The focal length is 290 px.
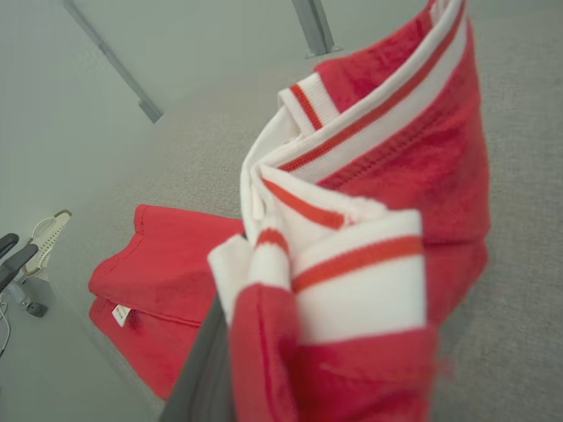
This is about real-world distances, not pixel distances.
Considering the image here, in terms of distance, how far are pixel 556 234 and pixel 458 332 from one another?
0.227 ft

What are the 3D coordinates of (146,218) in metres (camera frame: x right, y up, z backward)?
(-0.145, -0.009, -0.304)

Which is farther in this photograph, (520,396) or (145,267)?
(145,267)

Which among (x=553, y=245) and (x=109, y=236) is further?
(x=109, y=236)

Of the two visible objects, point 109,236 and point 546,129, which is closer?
point 546,129

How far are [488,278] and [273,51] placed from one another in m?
0.813

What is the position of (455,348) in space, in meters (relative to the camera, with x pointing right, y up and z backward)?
(0.084, -0.066, -0.144)

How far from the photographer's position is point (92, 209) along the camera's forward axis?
48.1cm

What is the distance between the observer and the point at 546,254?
14.7 centimetres

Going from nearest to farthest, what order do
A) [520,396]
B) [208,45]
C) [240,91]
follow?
[520,396], [240,91], [208,45]

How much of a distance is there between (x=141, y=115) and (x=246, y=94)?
891 mm

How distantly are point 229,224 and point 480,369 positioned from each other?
189 millimetres

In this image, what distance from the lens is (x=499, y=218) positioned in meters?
0.166

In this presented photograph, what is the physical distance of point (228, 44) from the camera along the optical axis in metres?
0.843

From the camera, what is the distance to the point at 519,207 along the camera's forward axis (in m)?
0.164

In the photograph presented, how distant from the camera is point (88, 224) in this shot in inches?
17.76

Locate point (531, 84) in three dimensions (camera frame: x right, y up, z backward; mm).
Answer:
(181, 92, -216)

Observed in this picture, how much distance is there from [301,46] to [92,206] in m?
0.630

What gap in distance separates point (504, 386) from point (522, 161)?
0.415ft

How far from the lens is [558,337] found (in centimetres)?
12.9

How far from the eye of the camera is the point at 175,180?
401 mm

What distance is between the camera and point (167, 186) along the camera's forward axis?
0.399 meters

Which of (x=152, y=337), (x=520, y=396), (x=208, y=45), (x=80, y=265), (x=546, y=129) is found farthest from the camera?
(x=208, y=45)
